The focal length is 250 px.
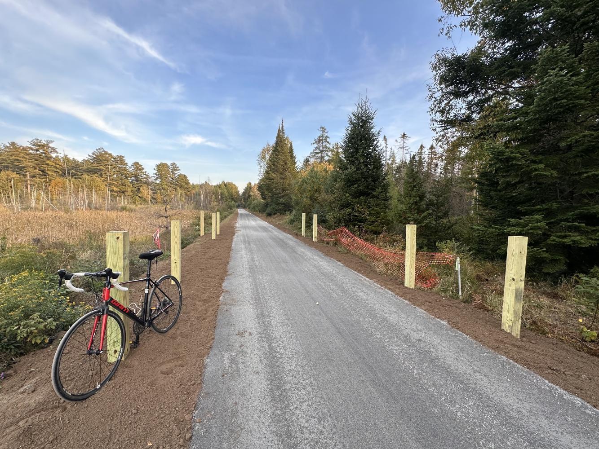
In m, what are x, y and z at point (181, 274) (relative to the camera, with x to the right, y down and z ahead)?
(-2.97, 1.24, 6.15)

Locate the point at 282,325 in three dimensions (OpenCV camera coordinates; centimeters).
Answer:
(-24, 140, 344)

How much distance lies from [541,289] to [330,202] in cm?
879

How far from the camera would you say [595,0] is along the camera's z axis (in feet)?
15.6

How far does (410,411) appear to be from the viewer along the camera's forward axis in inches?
76.8

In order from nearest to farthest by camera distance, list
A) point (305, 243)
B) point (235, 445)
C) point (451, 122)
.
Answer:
point (235, 445)
point (451, 122)
point (305, 243)

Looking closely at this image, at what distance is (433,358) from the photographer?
2700 millimetres

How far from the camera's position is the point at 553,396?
7.14 feet

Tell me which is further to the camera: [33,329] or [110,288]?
[33,329]

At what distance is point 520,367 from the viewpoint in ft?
8.47

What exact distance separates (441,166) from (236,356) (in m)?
13.1

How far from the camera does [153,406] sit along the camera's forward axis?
77.0 inches

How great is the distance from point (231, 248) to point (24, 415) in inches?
309

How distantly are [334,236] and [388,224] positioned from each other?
232cm

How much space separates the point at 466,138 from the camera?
8502mm

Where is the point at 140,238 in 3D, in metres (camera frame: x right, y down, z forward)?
(-7.01, 0.62, 10.77)

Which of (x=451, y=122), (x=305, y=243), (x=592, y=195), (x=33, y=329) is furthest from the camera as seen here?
(x=305, y=243)

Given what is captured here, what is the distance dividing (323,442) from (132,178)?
6306cm

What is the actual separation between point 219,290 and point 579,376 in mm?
4893

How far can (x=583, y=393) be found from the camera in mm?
2221

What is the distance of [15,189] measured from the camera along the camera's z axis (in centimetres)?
2809

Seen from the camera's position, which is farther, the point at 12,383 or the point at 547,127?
the point at 547,127

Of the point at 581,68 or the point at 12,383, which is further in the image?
the point at 581,68
